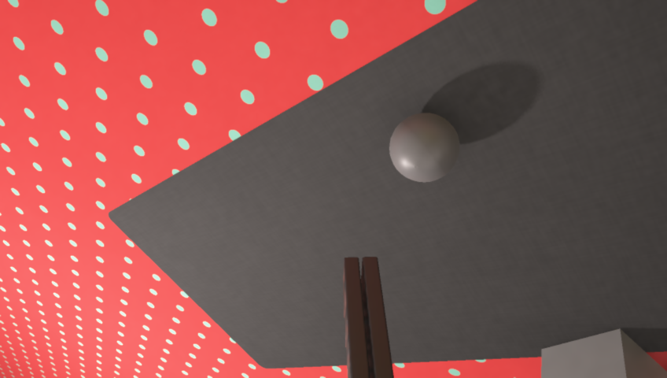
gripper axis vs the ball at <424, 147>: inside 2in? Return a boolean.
true
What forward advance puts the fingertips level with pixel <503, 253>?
approximately 3.0in
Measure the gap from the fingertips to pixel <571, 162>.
approximately 5.0in
